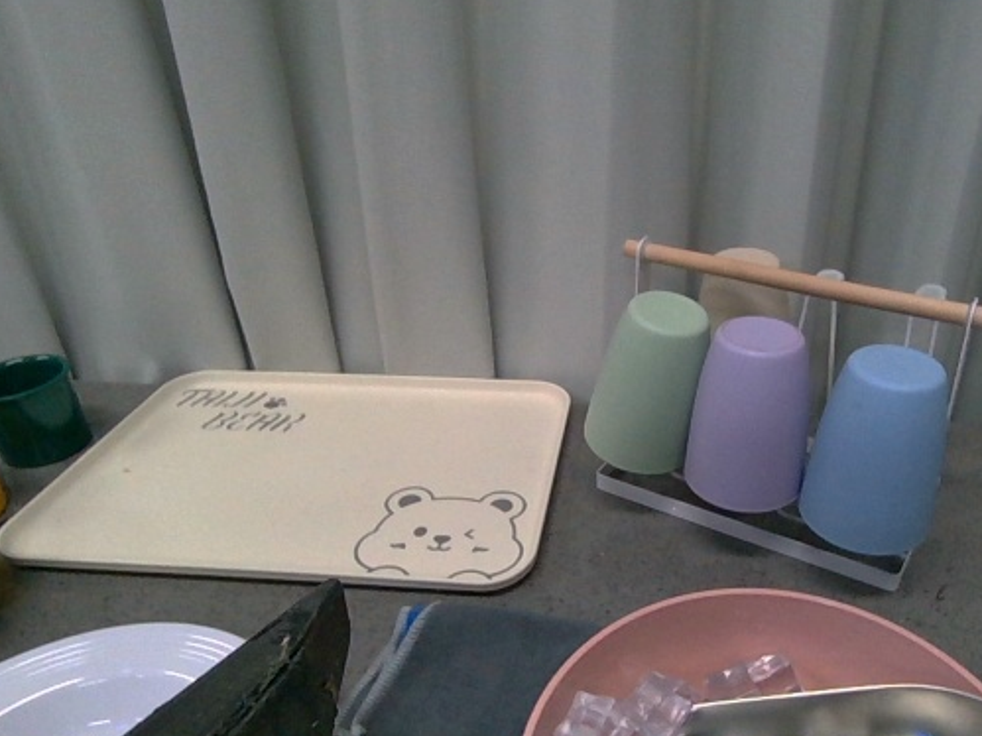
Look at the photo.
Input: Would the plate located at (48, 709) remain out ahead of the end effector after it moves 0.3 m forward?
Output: Nope
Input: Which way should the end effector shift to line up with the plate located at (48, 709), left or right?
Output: left
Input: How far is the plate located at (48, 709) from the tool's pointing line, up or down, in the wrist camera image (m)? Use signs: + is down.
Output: 0.263
